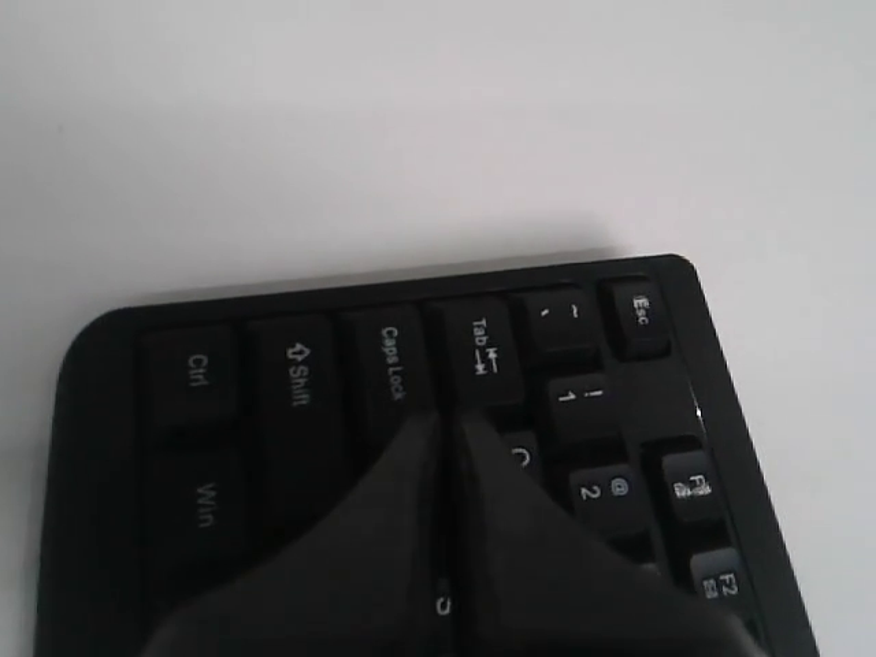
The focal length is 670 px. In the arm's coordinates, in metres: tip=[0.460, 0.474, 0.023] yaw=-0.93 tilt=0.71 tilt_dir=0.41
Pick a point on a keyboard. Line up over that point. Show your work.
Keyboard: pixel (216, 424)
Where the gripper would land: (415, 497)
Gap right in the image ≈ -0.041 m
Gap up in the image ≈ 0.012 m
Image right, in the arm's axes = (cos(yaw), sin(yaw)) = (cos(-0.93), sin(-0.93)) = (0.598, -0.802)
Image up, in the arm's axes = (-sin(yaw), cos(yaw)) = (0.802, 0.598)
Move = gap right × image right + gap up × image up = -0.041 × (0.598, -0.802) + 0.012 × (0.802, 0.598) = (-0.015, 0.040) m
Target = tip + move = (0.460, 0.474) + (-0.015, 0.040) = (0.445, 0.514) m
Distance to move = √((-0.015)² + 0.040²) = 0.043 m
Already lined up (within 0.02 m)? 0.043 ≥ 0.02, so no
